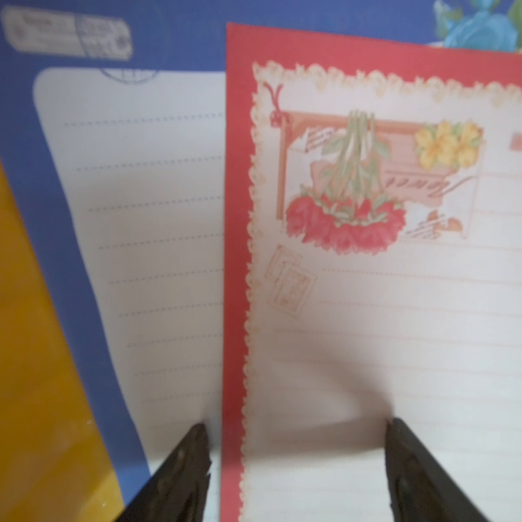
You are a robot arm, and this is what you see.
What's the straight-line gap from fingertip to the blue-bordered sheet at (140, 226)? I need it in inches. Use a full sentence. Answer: From the end effector fingertips to the blue-bordered sheet at (140, 226) it is 3.0 inches.
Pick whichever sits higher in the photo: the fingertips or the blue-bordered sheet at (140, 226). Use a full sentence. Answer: In the photo, the blue-bordered sheet at (140, 226) appears higher than the fingertips.
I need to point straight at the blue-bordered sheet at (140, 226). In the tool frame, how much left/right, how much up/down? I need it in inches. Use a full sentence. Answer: It's 1.6 inches to the left and 2.5 inches up in the gripper's frame.
